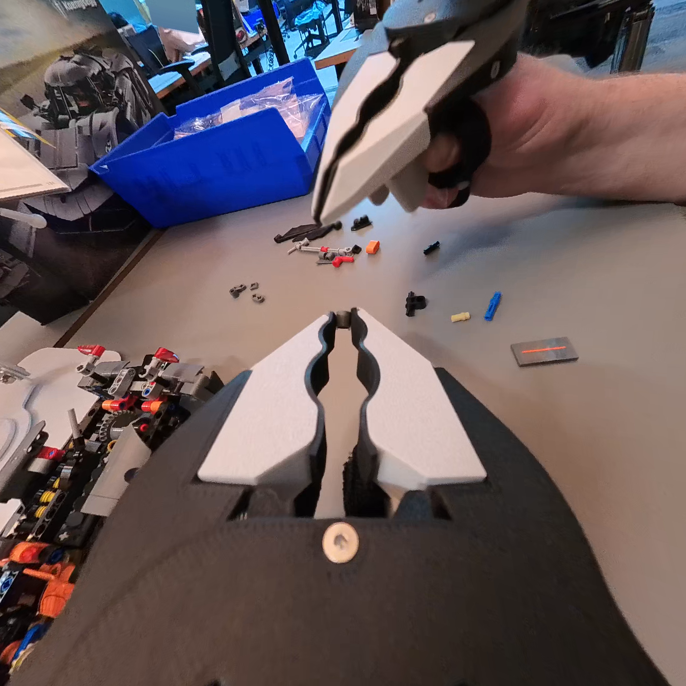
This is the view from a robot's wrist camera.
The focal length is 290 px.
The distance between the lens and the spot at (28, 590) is 0.153 m.
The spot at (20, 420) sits 0.265 m from the camera.
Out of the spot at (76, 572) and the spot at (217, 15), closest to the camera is the spot at (76, 572).
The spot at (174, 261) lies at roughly 0.386 m from the camera.
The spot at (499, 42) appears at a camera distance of 0.124 m.
